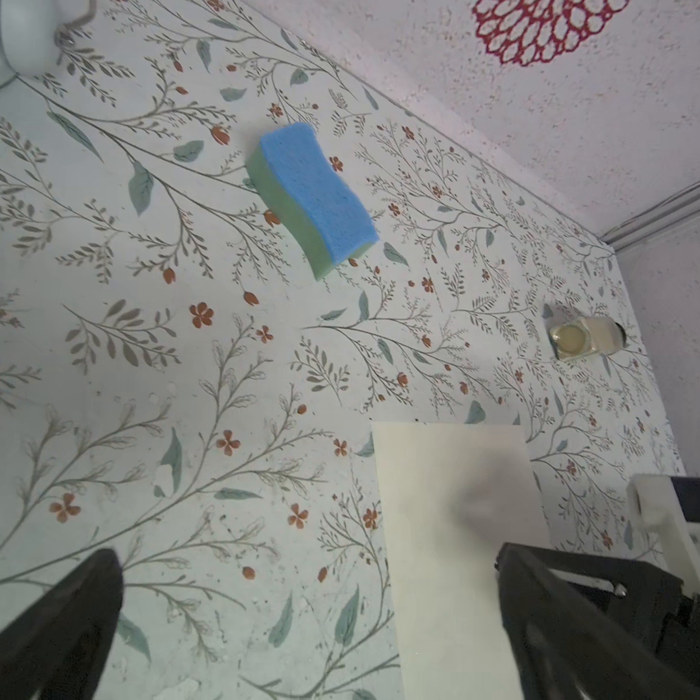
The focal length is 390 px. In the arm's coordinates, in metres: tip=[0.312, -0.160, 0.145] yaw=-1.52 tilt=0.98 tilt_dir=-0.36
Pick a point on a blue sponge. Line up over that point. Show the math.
Blue sponge: at (305, 193)
Going straight down, the gripper lands at: (167, 547)
Gap right in the picture ≈ 0.066 m
Gap up in the picture ≈ 0.227 m
Picture right, in the arm's axes = (cos(yaw), sin(yaw)) = (cos(-1.52), sin(-1.52)) = (0.051, -0.999)
Picture up, in the arm's axes = (-sin(yaw), cos(yaw)) = (0.999, 0.051)
Move = gap right × picture right + gap up × picture up = 0.066 × (0.051, -0.999) + 0.227 × (0.999, 0.051) = (0.230, -0.054) m
Goal = tip + move = (0.312, -0.160) + (0.230, -0.054) = (0.542, -0.214) m
Distance to move = √(0.230² + (-0.054)²) = 0.236 m
Lined up already (within 0.02 m)? 0.236 ≥ 0.02, so no
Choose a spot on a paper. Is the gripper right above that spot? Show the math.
Paper: at (461, 494)
Going straight down, the gripper lands at: (167, 547)
Gap right in the picture ≈ 0.233 m
Gap up in the picture ≈ 0.029 m
Picture right, in the arm's axes = (cos(yaw), sin(yaw)) = (cos(-1.52), sin(-1.52)) = (0.051, -0.999)
Picture up, in the arm's axes = (-sin(yaw), cos(yaw)) = (0.999, 0.051)
Move = gap right × picture right + gap up × picture up = 0.233 × (0.051, -0.999) + 0.029 × (0.999, 0.051) = (0.041, -0.231) m
Goal = tip + move = (0.312, -0.160) + (0.041, -0.231) = (0.353, -0.391) m
Distance to move = √(0.041² + (-0.231)²) = 0.235 m
Lined up (within 0.02 m)? 0.235 ≥ 0.02, so no
